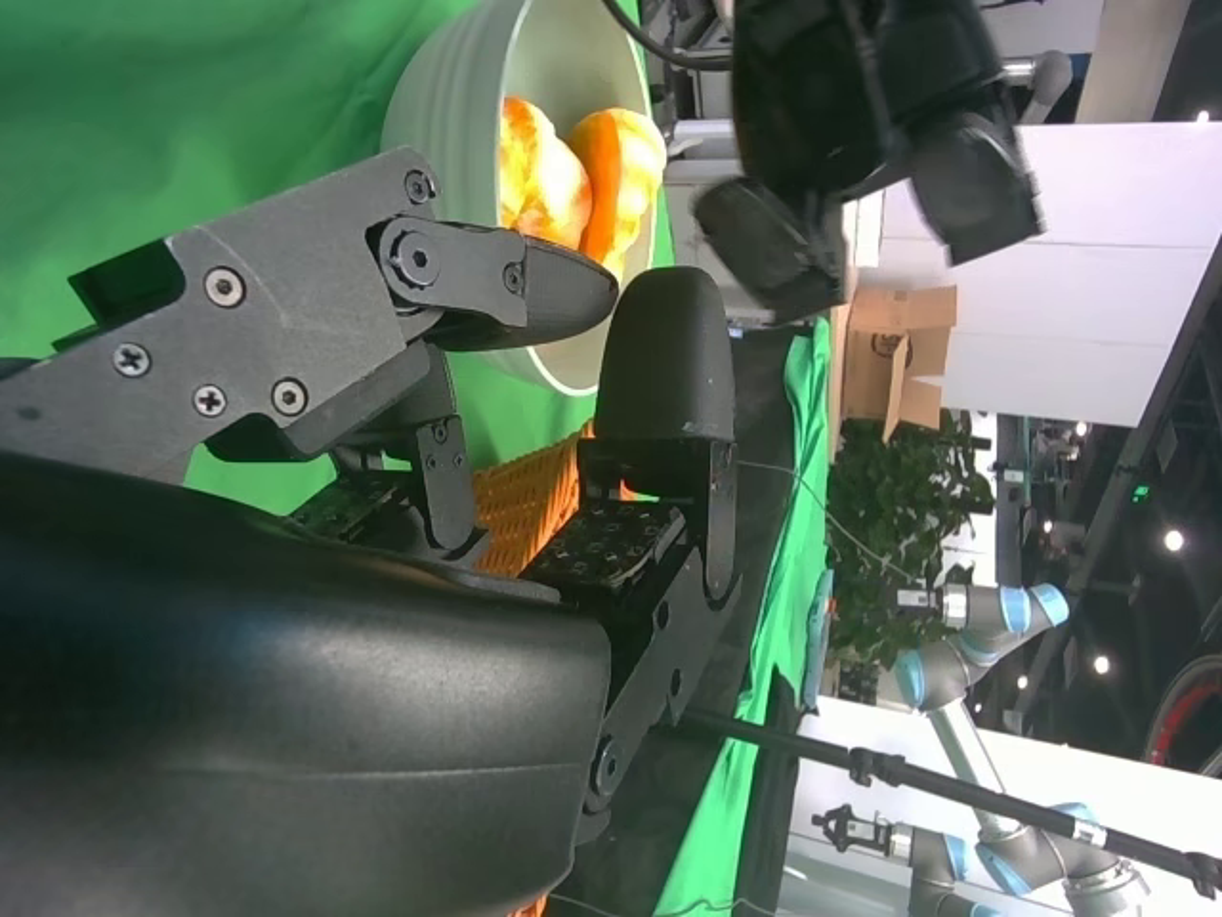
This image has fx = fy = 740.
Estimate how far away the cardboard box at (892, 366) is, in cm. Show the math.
Real size ~ 48.6 cm
Edge pixels: (892, 289), (892, 434)
Size in the image = 434 - 289 = 145 px
Distance = focal length * real size / size in the image = 740 * 48.6 / 145 = 248.0 cm
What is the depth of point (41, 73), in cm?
22.0
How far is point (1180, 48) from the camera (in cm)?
486.4
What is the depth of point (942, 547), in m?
4.602
